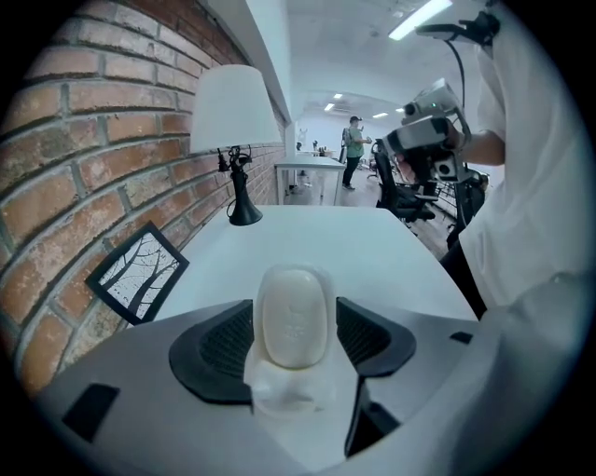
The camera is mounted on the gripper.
Estimate depth: pixel column 245, row 155. Answer in cm. Reply in plain English. From the viewpoint of this photo, pixel column 245, row 155 is 30.0cm away.
Estimate depth: pixel column 369, row 237. Answer in cm. Reply in plain English. From the viewpoint of this photo, pixel column 369, row 237 is 32.1cm away.
Estimate depth: pixel column 309, row 105. Answer in cm. Reply in plain English. From the viewpoint of this photo, pixel column 309, row 105 is 423.1cm away.
Estimate depth: pixel column 414, row 208. Answer in cm. Reply in plain English. From the viewpoint of this photo, pixel column 414, row 208 is 118.0cm away.
Estimate depth: pixel column 351, row 193. Answer in cm. Reply in plain English. From the viewpoint of this photo, pixel column 351, row 193 is 306.0cm away.
Estimate depth: pixel column 362, row 326. Answer in cm. Reply in plain English. From the viewpoint of this photo, pixel column 362, row 326 is 6.2cm away.
Is distance camera to pixel column 424, row 222 smaller than 100cm? no
